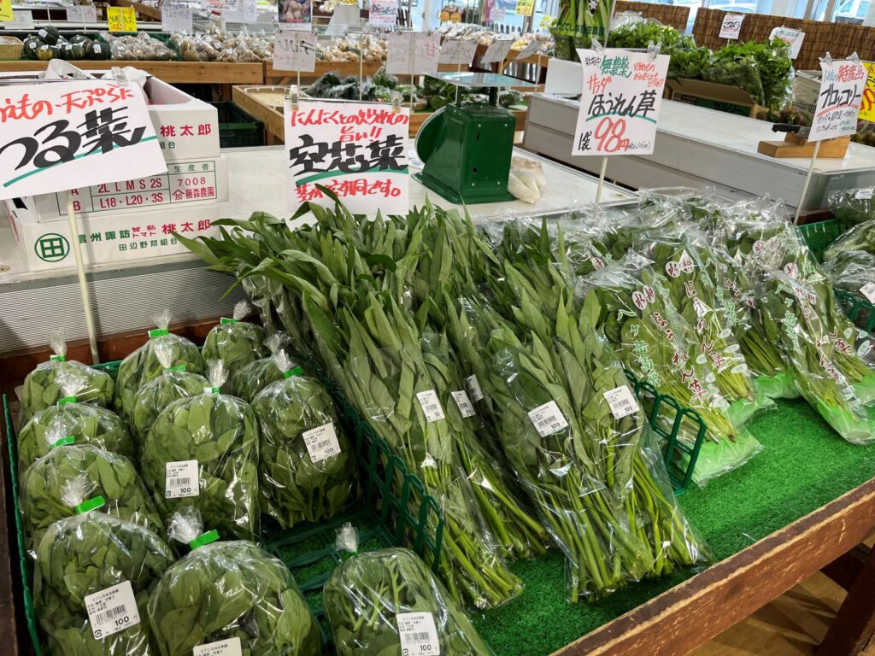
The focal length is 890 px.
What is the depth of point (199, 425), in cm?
113.9
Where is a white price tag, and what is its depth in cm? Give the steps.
Pixel: (112, 610)
Edges: (91, 628), (133, 591)
Span in the image = sqrt((133 - 91)^2 + (628 - 591)^2) = 56 px
Real span ≈ 6.1 cm
Distance = focal length * real span / span in the image = 890 * 6.1 / 56 = 96.9 cm
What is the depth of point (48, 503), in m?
1.07
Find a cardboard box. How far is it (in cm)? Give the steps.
Pixel: (106, 235)
Edges: (16, 241), (218, 228)
Span in the image = sqrt((218 - 16)^2 + (241 - 228)^2) = 202 px
Real span ≈ 32.3 cm
Distance = focal length * real span / span in the image = 890 * 32.3 / 202 = 142.3 cm
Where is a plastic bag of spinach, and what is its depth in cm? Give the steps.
Pixel: (207, 459)
Edges: (210, 366), (222, 534)
Span in the image = sqrt((222 - 210)^2 + (534 - 366)^2) = 168 px
Real span ≈ 21.5 cm
Distance = focal length * real span / span in the image = 890 * 21.5 / 168 = 113.9 cm
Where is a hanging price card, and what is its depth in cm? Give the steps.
Pixel: (349, 155)
Edges: (285, 135), (408, 175)
Span in the image = sqrt((408 - 285)^2 + (175 - 135)^2) = 129 px
Real span ≈ 21.3 cm
Distance = focal length * real span / span in the image = 890 * 21.3 / 129 = 147.0 cm
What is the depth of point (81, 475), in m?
1.07
